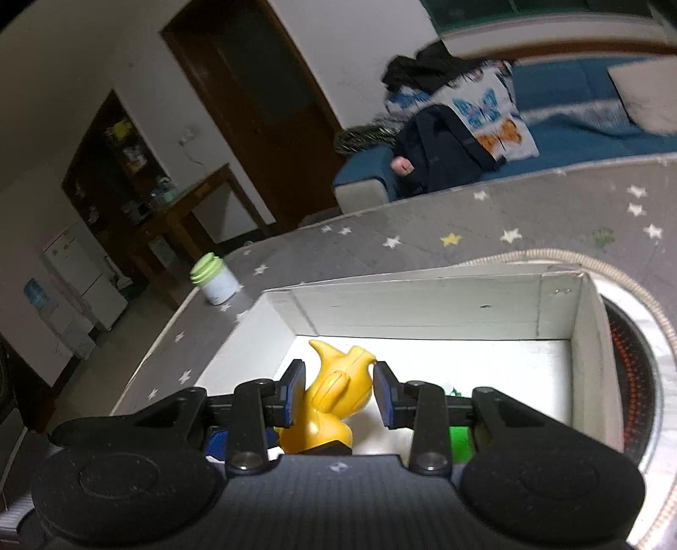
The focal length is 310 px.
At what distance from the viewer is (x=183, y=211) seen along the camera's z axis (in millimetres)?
1905

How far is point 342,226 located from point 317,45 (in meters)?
1.682

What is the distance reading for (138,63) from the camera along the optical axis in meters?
1.678

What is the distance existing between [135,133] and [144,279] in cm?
221.5

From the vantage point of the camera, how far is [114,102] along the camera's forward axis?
200.9 centimetres

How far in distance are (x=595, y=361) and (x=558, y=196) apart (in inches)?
11.46

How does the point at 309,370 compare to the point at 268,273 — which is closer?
the point at 309,370

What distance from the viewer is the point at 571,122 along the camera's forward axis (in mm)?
1073

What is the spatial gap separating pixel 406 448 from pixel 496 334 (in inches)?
4.38

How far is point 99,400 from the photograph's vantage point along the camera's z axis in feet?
7.404

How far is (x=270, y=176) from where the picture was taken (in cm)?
235.2

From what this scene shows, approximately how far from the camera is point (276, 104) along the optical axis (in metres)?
1.996

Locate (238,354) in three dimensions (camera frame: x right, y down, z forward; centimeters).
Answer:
(-9.3, 5.6, 27.8)

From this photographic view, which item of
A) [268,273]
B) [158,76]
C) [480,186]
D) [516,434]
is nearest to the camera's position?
[516,434]

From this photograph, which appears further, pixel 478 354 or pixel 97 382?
pixel 97 382

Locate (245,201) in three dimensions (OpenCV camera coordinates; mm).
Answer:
(-763, -753, 2402)

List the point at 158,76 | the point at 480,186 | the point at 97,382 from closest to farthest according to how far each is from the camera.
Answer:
the point at 480,186 → the point at 158,76 → the point at 97,382

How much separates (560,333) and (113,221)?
464.5 cm

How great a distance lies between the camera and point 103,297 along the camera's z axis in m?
3.411

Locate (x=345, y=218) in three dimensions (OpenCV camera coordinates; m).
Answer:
(0.010, -0.135, 0.549)

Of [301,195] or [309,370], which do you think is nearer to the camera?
[309,370]

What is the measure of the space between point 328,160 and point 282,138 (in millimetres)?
410

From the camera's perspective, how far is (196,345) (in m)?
0.456
